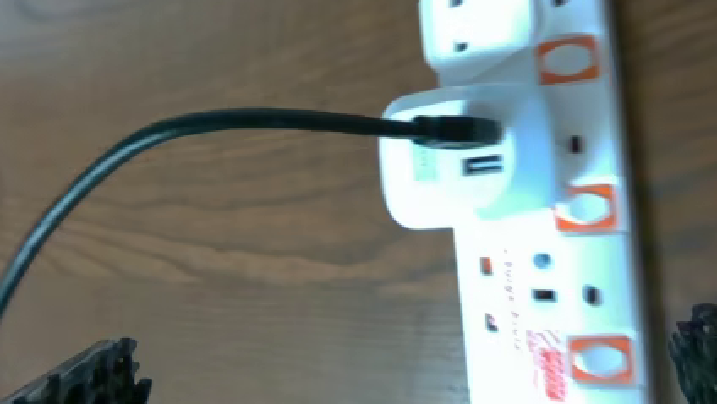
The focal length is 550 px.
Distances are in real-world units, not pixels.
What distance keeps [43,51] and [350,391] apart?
15.81 inches

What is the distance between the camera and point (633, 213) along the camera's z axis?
0.650 feet

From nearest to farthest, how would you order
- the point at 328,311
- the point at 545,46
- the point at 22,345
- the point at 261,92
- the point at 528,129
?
the point at 528,129 → the point at 545,46 → the point at 328,311 → the point at 261,92 → the point at 22,345

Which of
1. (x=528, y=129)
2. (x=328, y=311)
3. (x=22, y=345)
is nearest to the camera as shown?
(x=528, y=129)

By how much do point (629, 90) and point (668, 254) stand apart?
0.208ft

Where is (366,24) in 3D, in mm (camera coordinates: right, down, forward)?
(4, -90, 275)

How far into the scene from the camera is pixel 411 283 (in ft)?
0.879

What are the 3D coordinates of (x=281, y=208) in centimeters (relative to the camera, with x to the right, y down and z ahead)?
(-4.3, 0.3, 31.8)

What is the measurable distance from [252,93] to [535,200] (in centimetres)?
20.3

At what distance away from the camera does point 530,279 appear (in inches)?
8.06

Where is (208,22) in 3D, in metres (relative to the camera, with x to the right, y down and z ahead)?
(-0.095, -0.115, 0.349)

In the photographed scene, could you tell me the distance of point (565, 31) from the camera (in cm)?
19.3

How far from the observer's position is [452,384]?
0.846 feet

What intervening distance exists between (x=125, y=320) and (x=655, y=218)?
1.210 ft

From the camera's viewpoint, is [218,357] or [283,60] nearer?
[283,60]

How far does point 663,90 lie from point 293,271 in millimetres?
208

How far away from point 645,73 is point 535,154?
0.067 metres

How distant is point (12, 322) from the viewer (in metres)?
0.541

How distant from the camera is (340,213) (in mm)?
292

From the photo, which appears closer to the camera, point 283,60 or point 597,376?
point 597,376

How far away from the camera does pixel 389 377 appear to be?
0.915 ft

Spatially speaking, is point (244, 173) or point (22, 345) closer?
point (244, 173)

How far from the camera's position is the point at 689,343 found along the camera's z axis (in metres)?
0.088
